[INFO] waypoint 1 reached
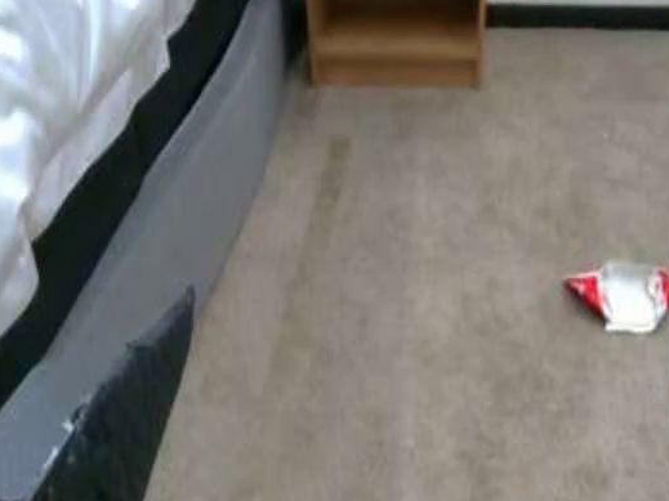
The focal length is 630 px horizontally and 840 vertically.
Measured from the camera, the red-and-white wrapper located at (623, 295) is 91.2 centimetres away.
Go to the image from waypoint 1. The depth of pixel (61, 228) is 68.0 centimetres.
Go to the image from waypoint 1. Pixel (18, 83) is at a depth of 52.2 centimetres.
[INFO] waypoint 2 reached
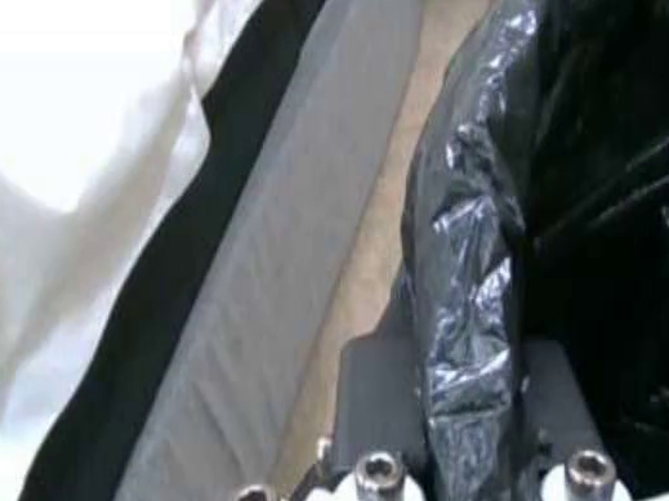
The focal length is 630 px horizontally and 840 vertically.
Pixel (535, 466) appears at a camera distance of 9.4 centimetres.
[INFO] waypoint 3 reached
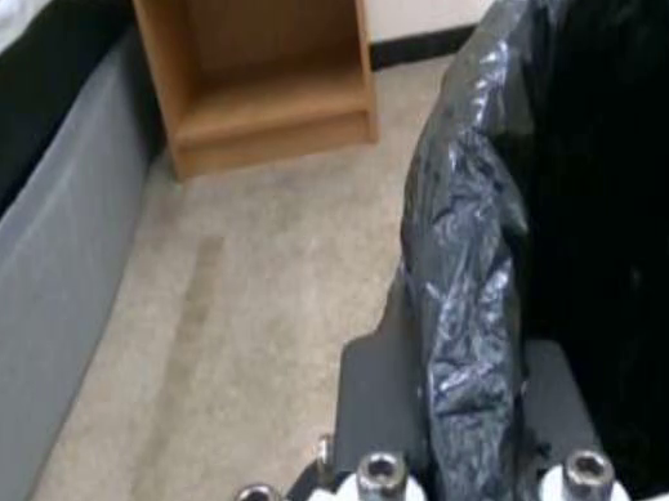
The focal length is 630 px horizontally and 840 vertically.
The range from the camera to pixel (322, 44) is 146.0 centimetres.
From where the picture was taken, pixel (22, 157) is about 89.7 centimetres away.
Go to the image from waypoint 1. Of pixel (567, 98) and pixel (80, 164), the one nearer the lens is pixel (80, 164).
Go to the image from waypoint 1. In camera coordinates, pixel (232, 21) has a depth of 124.0 centimetres.
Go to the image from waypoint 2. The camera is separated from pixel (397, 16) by 104.0 centimetres.
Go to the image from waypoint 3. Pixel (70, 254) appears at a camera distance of 91.5 centimetres.
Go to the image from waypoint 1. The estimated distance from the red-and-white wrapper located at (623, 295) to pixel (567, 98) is 61.0 centimetres.
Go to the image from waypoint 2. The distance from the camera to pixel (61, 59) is 34.1 centimetres.
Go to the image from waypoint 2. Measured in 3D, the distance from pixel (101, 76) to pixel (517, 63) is 28.6 centimetres.
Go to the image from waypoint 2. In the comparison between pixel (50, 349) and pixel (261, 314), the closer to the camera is pixel (50, 349).
